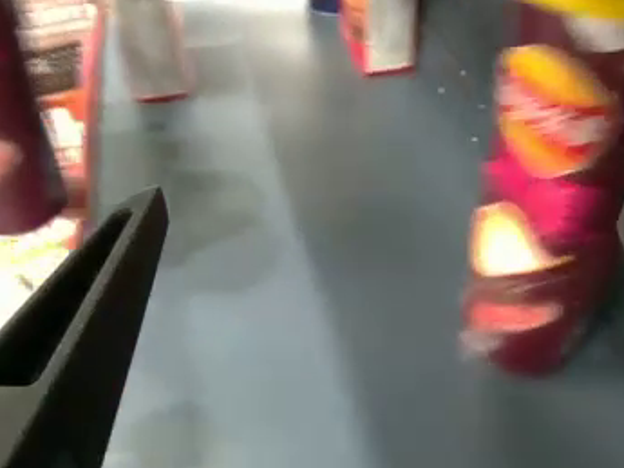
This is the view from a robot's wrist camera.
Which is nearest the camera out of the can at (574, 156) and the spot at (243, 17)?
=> the can at (574, 156)
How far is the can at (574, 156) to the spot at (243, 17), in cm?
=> 52.8 centimeters
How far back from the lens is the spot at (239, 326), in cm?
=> 35.7 centimeters
